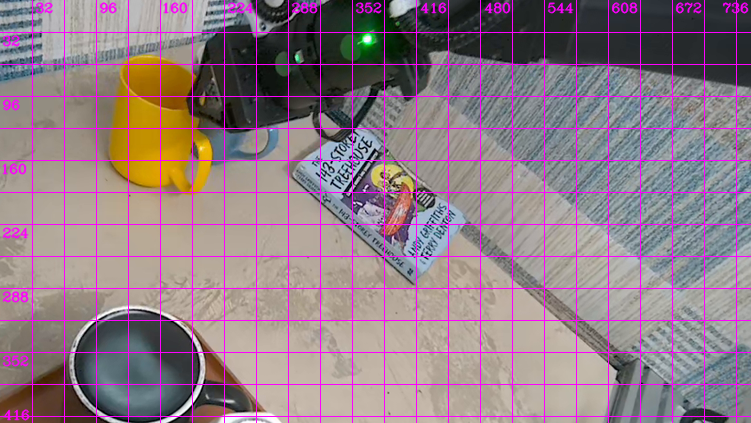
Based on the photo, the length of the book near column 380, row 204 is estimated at 19.5 centimeters.
